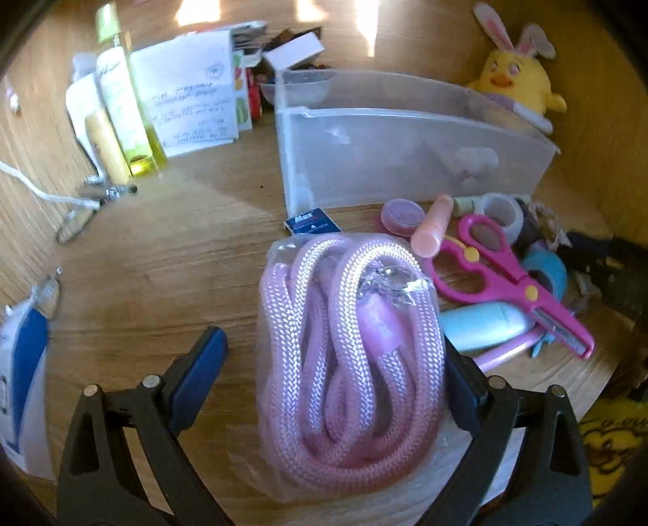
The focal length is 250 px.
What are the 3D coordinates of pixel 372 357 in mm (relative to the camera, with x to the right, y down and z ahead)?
(19, 37, 90)

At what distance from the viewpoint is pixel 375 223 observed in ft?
0.545

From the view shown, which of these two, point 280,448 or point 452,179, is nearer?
point 280,448

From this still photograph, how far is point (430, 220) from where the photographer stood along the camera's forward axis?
12.8 centimetres

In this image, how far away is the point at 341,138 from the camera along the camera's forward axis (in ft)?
0.410

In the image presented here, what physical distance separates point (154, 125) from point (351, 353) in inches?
11.91

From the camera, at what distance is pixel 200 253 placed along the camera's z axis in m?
0.150

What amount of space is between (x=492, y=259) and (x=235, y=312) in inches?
5.89

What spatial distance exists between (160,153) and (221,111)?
3.37 inches

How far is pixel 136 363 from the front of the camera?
0.103 m

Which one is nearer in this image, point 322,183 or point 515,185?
point 322,183

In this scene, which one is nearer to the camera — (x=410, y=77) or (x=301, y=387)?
(x=301, y=387)

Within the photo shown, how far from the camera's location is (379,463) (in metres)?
0.065

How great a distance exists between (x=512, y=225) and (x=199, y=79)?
0.302 m

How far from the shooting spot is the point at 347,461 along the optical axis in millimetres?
67

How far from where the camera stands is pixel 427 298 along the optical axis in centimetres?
9.3

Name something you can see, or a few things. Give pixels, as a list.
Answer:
- clear bag [348, 360]

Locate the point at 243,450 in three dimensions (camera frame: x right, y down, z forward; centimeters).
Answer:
(-3.6, 8.4, 8.3)
